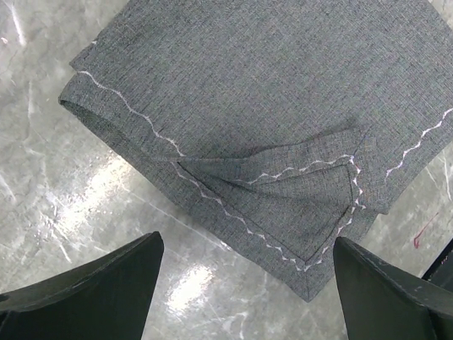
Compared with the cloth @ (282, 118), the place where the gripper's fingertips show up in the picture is lower.
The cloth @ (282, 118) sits 6 inches from the gripper's fingertips.
